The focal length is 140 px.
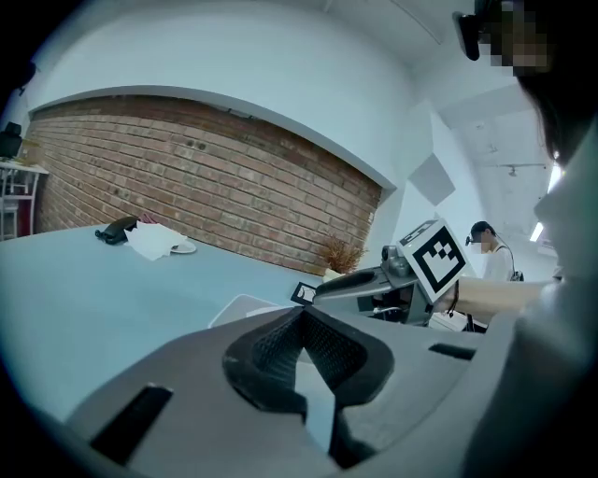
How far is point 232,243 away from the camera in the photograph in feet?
2.121

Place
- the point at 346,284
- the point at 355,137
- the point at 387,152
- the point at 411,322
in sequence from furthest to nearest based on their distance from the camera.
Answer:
the point at 387,152, the point at 355,137, the point at 346,284, the point at 411,322

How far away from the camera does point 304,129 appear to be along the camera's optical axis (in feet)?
1.827

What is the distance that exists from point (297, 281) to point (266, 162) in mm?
584

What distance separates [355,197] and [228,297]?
2.675ft

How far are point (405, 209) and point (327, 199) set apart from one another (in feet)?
1.515

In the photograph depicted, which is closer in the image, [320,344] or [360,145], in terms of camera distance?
[320,344]

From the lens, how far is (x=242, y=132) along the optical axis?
579mm

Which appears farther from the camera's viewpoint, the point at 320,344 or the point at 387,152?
the point at 387,152

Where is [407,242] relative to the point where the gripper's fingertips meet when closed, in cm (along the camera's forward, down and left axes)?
(3.6, -4.8, -12.2)

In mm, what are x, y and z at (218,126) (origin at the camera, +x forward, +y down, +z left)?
(538, -559, 407)

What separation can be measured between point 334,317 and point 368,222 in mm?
896

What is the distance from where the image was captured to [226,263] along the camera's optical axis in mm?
496

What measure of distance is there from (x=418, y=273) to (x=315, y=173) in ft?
2.346

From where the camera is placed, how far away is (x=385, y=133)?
66.0 cm

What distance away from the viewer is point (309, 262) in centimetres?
77.7

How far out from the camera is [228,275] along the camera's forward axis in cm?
41.5

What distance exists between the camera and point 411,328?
2.28 inches

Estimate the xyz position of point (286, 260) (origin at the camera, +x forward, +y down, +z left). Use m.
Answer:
(0.737, 0.117, 0.070)

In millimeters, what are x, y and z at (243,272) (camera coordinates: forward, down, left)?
(487, 125, 205)

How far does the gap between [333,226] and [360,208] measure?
0.222m

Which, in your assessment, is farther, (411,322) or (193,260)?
(193,260)

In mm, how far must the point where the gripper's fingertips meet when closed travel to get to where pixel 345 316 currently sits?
33

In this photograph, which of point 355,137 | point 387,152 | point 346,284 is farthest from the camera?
point 387,152

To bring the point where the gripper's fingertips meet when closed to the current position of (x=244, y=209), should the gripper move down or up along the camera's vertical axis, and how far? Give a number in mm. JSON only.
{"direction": "up", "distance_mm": 190}

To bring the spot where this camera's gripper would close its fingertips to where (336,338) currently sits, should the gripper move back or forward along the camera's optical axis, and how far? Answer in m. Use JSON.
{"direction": "back", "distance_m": 0.043}

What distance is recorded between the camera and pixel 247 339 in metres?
0.058
